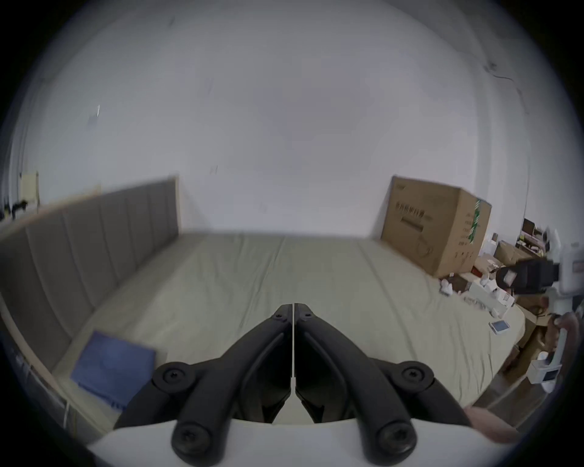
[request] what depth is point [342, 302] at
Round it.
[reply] ~0.55 metres
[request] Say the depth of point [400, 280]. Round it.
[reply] ~0.69 metres
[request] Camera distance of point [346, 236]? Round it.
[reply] ~1.24 metres
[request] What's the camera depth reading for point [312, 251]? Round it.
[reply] ~0.93 metres
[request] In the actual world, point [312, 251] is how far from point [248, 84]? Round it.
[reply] ~1.12 metres
